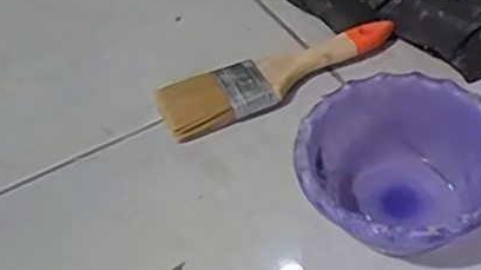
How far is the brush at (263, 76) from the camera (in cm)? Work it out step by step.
Opposite edges: (159, 113), (393, 31)
Physical size across the line of sight ≈ 18.2 cm
Apparent size = √((393 - 159)² + (113 - 31)²) = 248 px
Focal length ≈ 760 px
Distance = focal length · physical size / apparent size = 760 · 18.2 / 248 = 55.8 cm
